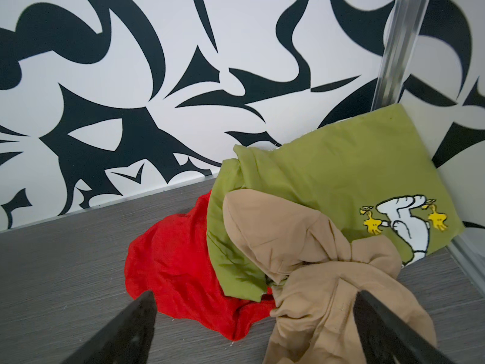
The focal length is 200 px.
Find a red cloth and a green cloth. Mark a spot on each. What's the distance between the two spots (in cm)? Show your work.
Red cloth: at (167, 267), depth ≈ 34.3 cm
Green cloth: at (359, 163), depth ≈ 37.7 cm
Offset in the image plane ≈ 37.9 cm
Depth offset = 37.7 - 34.3 = 3.4 cm
Straight-line distance = √(offset in the image plane² + depth offset²) = √(37.9² + 3.4²) = 38.1 cm
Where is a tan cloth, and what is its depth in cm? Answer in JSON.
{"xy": [282, 234], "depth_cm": 26.6}
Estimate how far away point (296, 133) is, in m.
0.486
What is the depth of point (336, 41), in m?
0.369
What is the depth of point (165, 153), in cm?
47.8
